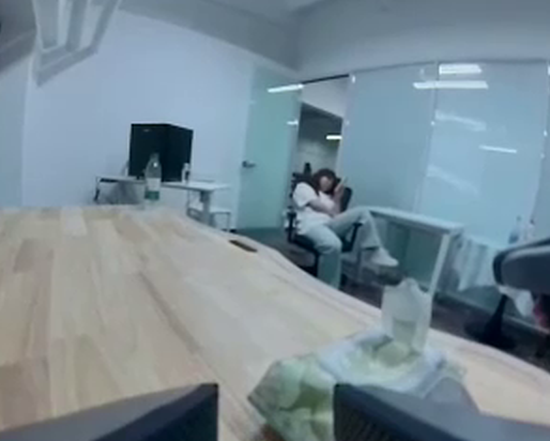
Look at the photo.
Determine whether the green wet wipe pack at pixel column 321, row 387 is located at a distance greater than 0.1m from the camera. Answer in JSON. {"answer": true}
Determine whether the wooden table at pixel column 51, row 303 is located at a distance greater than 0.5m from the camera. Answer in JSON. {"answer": false}
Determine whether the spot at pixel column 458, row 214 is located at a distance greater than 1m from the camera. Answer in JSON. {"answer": true}
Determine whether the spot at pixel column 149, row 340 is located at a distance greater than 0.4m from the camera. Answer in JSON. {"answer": false}
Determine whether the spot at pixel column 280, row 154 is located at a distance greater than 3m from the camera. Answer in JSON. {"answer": true}
